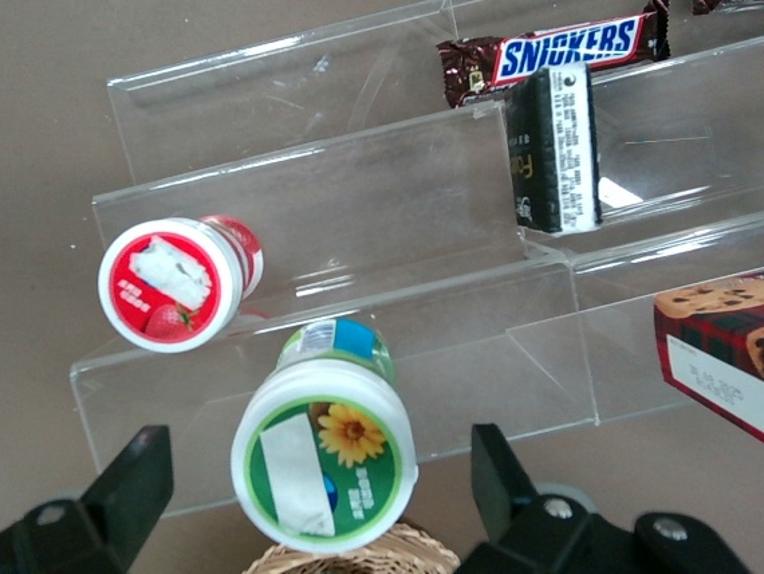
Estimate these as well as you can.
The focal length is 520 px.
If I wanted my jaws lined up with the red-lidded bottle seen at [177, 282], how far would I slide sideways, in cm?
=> With respect to the gripper tips, the lateral displacement of the red-lidded bottle seen at [177, 282] is 6.1 centimeters to the left.
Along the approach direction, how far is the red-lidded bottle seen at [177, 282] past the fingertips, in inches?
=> Depth-wise, along the approach, the red-lidded bottle seen at [177, 282] lies in front of the fingers by 2.2 inches.
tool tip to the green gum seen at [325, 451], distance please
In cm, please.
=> Measured at the fingertips, my distance to the green gum seen at [325, 451] is 0.8 centimeters.
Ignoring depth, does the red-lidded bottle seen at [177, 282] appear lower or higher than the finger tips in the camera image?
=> In the camera image, the red-lidded bottle seen at [177, 282] appears higher than the finger tips.
